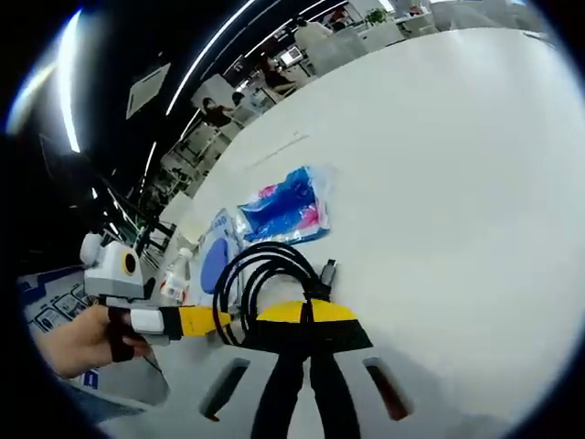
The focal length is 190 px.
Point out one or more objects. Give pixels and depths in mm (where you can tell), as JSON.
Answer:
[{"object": "cable", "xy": [264, 270]}, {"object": "Deeyeo pack", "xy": [216, 256], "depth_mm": 297}, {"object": "small clear bottle", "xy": [175, 274]}, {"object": "blue packet", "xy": [288, 206], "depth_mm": 237}, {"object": "broad white tabletop", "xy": [458, 184], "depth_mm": 124}]

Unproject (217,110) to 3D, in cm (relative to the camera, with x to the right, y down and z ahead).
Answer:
(-162.0, -199.7, 305.3)

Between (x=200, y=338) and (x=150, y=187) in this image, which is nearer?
(x=200, y=338)

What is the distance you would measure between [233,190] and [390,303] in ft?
1.47

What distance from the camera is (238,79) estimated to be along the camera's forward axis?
289.0cm

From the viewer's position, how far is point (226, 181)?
578 mm

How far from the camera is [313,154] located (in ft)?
1.02

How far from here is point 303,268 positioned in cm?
16.3

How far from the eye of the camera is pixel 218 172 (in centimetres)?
77.4

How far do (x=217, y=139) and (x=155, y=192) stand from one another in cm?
240.2

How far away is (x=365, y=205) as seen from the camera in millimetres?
182

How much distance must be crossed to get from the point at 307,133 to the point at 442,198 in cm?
31.7

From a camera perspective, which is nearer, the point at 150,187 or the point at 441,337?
the point at 441,337

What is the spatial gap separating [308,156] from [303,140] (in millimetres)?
77

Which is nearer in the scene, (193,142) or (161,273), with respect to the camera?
(161,273)

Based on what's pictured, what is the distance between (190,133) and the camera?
4339 millimetres

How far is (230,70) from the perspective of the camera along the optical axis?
2.75m

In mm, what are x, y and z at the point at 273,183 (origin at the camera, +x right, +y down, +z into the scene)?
(-50, -55, 339)
